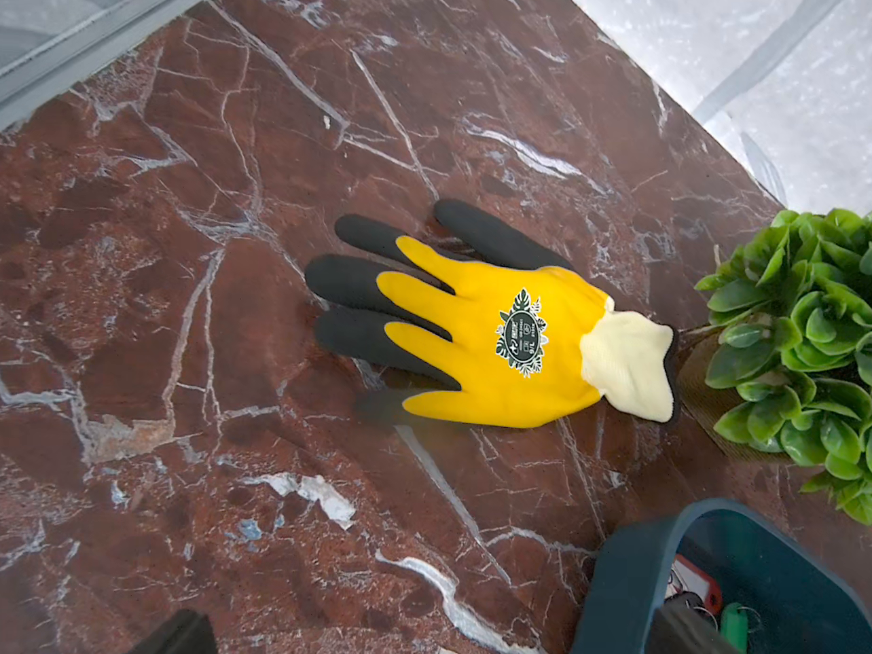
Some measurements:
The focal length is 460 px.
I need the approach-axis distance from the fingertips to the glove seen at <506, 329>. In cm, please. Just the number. 18.2
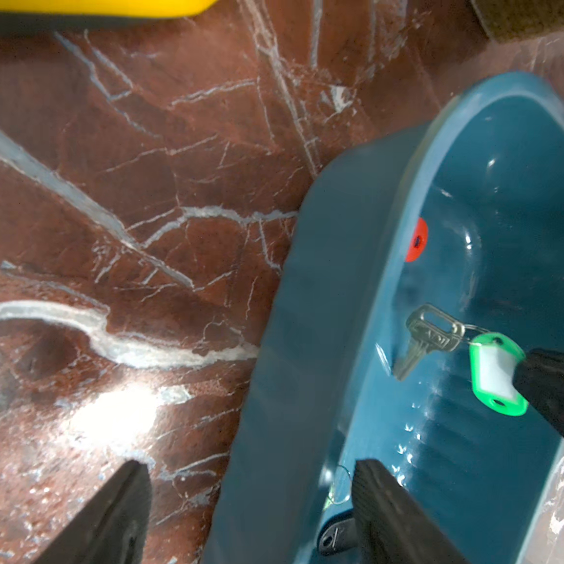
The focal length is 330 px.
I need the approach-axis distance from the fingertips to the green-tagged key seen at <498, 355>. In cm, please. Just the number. 5.4
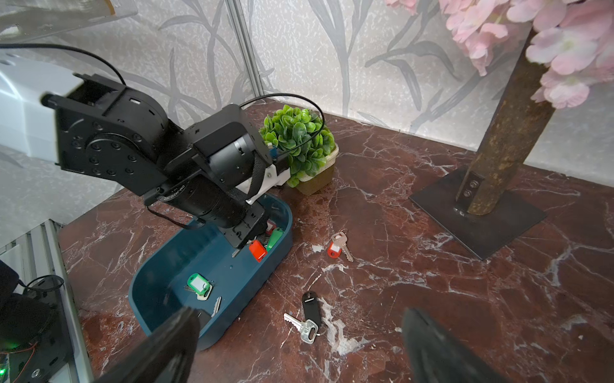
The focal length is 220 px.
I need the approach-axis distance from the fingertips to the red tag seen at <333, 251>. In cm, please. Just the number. 22.2
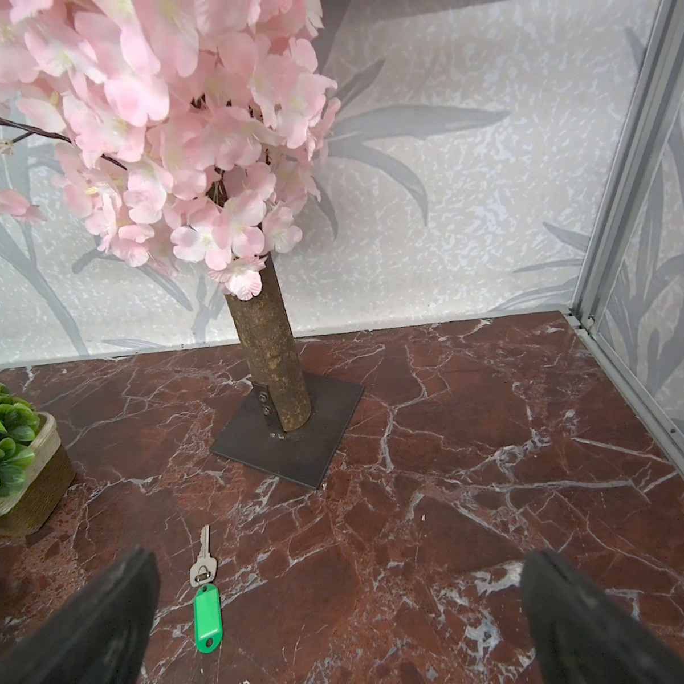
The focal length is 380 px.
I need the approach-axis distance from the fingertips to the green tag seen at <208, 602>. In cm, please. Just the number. 14.1
